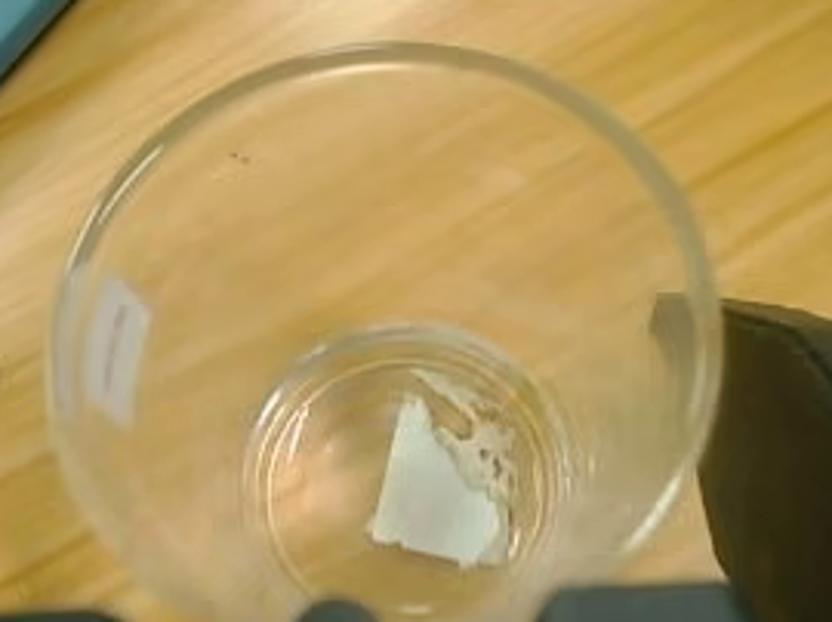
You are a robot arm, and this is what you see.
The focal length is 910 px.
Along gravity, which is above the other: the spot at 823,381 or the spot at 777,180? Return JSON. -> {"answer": "spot at 823,381"}
